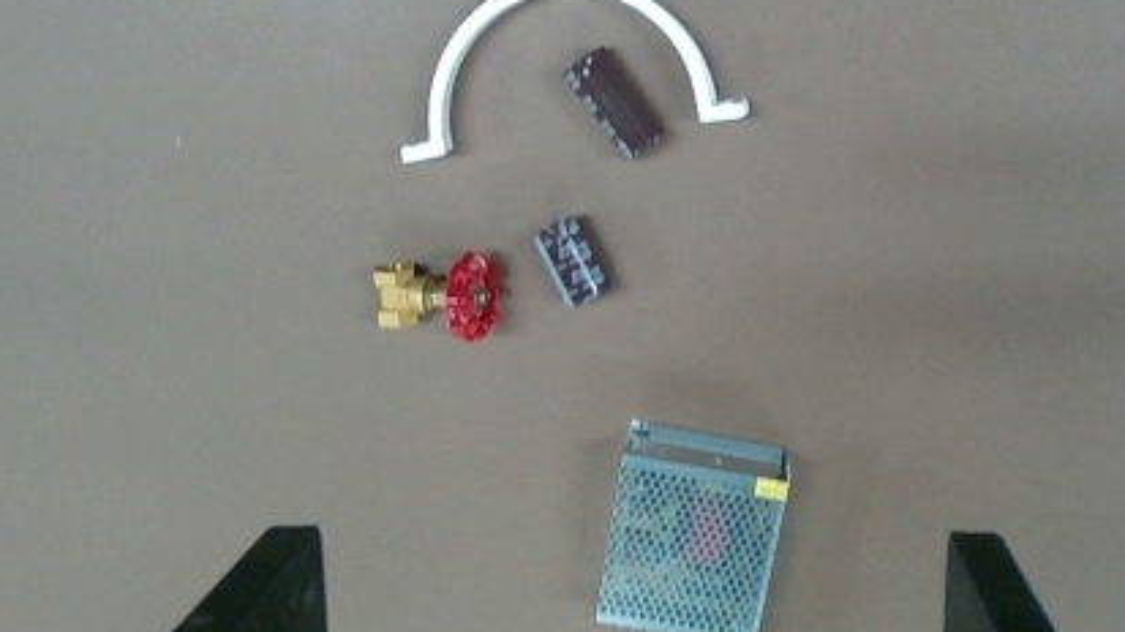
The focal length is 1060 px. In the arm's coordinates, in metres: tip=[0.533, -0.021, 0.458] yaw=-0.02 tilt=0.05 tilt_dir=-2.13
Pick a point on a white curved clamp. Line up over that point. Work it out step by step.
White curved clamp: at (712, 110)
Spot straight below the gripper: (704, 194)
Offset right in the image ≈ 0.006 m
Offset up in the image ≈ 0.050 m
Image right, in the arm's axes = (cos(yaw), sin(yaw)) = (cos(-0.02), sin(-0.02)) = (1.000, -0.020)
Image up, in the arm's axes = (-sin(yaw), cos(yaw)) = (0.020, 1.000)
Move = offset right × image right + offset up × image up = 0.006 × (1.000, -0.020) + 0.050 × (0.020, 1.000) = (0.007, 0.050) m
New position = tip + move = (0.533, -0.021) + (0.007, 0.050) = (0.540, 0.029) m
Distance to move = √(0.007² + 0.050²) = 0.050 m
Lined up already (within 0.02 m)? 0.050 ≥ 0.02, so no
